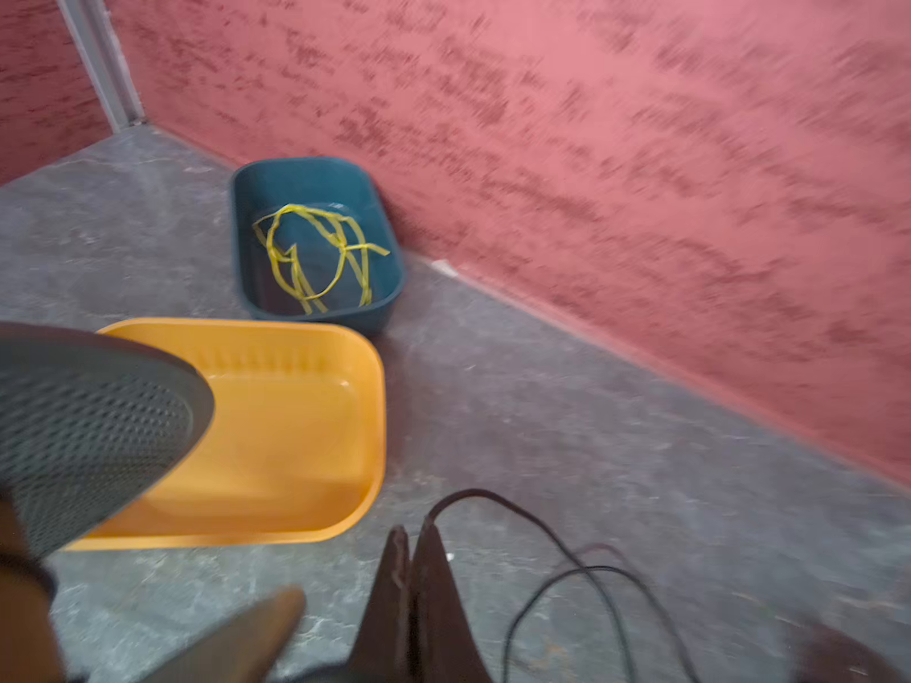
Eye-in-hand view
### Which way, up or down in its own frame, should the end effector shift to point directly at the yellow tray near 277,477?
down

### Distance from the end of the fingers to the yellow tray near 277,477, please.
260 millimetres

